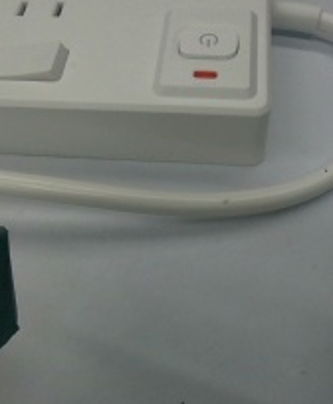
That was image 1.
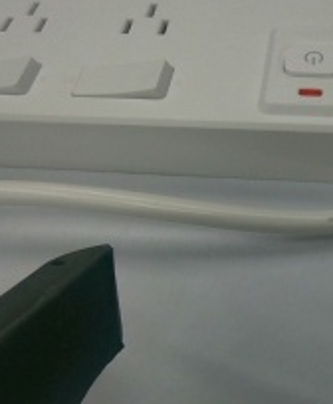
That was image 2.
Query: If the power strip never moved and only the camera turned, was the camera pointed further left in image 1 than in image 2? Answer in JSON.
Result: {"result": "no"}
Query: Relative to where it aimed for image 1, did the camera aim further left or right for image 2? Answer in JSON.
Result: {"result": "left"}
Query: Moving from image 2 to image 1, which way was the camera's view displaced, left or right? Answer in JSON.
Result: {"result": "right"}
